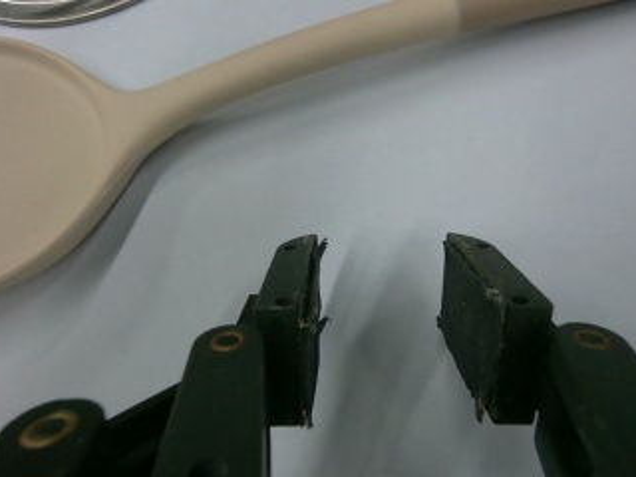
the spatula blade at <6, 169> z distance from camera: 0.172 m
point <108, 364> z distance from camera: 0.156 m
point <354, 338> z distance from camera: 0.145 m
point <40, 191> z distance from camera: 0.167 m
